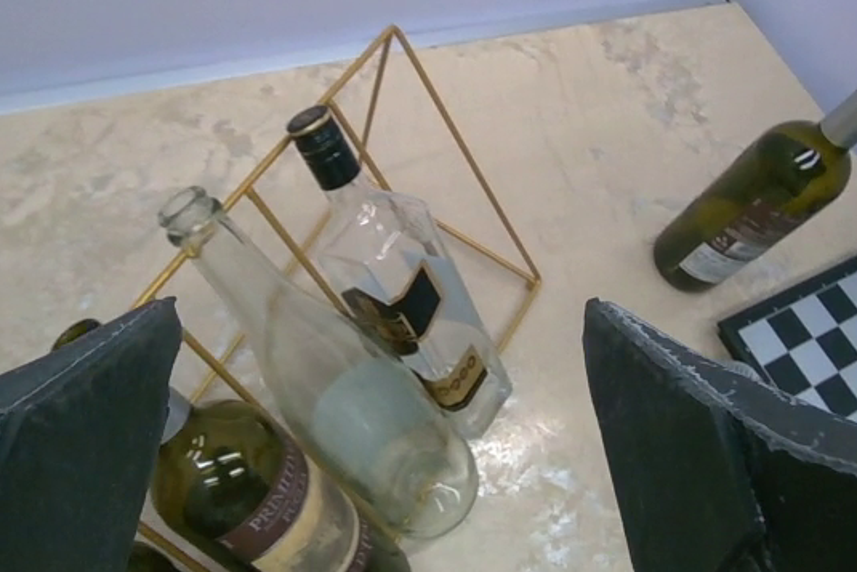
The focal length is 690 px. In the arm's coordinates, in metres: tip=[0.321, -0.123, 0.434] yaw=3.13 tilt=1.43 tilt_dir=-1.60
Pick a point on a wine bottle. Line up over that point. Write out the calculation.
Wine bottle: pixel (366, 423)
Where the gripper would land: (309, 517)
Error right in the image ≈ 0.031 m
Error up in the image ≈ 0.056 m
Image right, in the arm's axes = (cos(yaw), sin(yaw)) = (cos(3.13), sin(3.13)) = (-1.000, 0.012)
Image up, in the arm's axes = (-sin(yaw), cos(yaw)) = (-0.012, -1.000)
Move = error right × image right + error up × image up = 0.031 × (-1.000, 0.012) + 0.056 × (-0.012, -1.000) = (-0.032, -0.056) m
New position = tip + move = (0.321, -0.123) + (-0.032, -0.056) = (0.289, -0.179) m
Length of the move = √((-0.032)² + (-0.056)²) = 0.064 m
Lined up already (within 0.02 m)? 0.064 ≥ 0.02, so no
